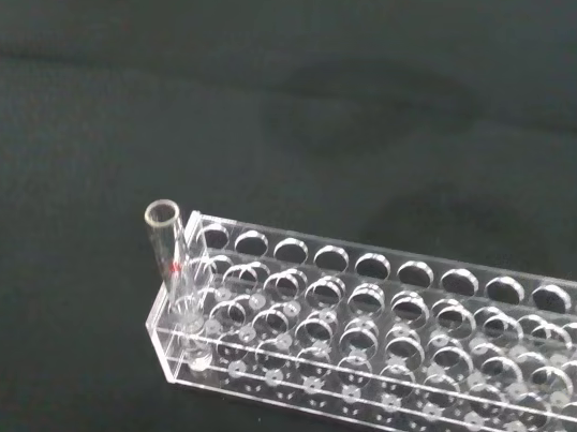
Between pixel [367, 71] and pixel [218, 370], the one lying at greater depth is pixel [367, 71].
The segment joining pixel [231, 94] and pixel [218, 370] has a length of 26.4 cm.
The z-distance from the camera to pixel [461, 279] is 38.4 cm.
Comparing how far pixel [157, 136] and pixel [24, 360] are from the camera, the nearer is pixel [24, 360].
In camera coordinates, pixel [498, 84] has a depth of 57.5 cm.
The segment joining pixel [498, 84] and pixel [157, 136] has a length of 29.6 cm.
